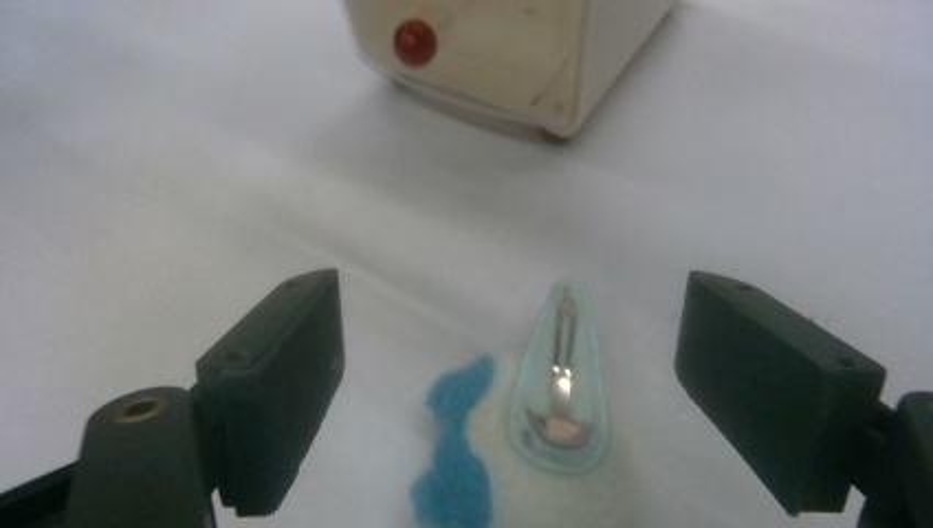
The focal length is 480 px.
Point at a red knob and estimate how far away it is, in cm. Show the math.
Pixel: (416, 38)
Endpoints: (394, 42), (436, 42)
Size in the image = 436 - 394 = 42 px
Physical size ≈ 1.6 cm
Distance from the camera = focal length · physical size / size in the image = 480 · 1.6 / 42 = 18.3 cm
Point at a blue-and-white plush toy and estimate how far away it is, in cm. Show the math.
Pixel: (533, 469)
Endpoints: (427, 403), (606, 403)
Size in the image = 606 - 427 = 179 px
Physical size ≈ 6.1 cm
Distance from the camera = focal length · physical size / size in the image = 480 · 6.1 / 179 = 16.4 cm
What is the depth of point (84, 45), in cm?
32.3
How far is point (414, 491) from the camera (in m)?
0.15
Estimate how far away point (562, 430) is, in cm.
15.8
